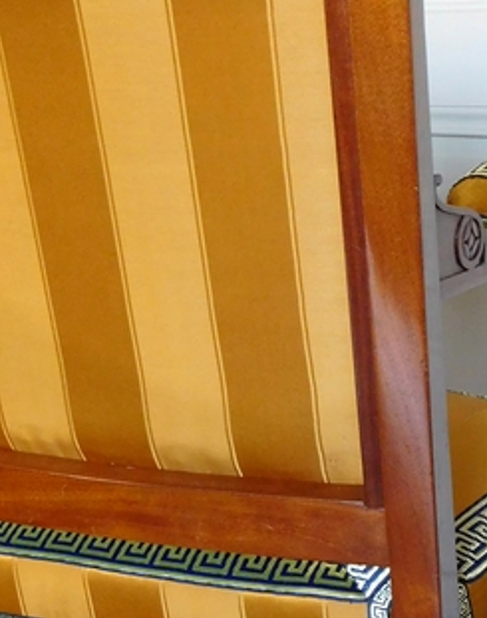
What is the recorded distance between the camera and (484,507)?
3.57 ft

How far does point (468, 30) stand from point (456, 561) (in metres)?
0.99

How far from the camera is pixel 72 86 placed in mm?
926

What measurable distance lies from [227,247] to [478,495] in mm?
317

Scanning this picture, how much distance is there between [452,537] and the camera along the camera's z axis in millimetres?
964

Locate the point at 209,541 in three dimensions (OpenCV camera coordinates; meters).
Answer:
(-0.02, 0.16, 1.01)

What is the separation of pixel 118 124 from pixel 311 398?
211mm

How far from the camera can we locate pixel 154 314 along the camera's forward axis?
3.17ft

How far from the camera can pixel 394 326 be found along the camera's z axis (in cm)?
91

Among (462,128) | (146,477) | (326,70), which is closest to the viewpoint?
(326,70)

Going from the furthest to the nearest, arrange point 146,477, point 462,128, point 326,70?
point 462,128, point 146,477, point 326,70

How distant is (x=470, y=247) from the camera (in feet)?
3.20

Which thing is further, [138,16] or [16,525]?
[16,525]

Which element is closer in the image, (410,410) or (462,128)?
(410,410)

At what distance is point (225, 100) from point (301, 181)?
7cm

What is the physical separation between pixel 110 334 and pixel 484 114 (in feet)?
3.18

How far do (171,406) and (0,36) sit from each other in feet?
0.86

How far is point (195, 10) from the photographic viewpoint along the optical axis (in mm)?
873

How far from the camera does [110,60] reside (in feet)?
2.97

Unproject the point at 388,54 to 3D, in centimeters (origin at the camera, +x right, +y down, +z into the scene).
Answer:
(8, -14, 85)

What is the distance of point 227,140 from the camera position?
896 millimetres

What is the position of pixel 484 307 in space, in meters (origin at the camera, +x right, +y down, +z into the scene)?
(0.31, 0.00, 1.89)
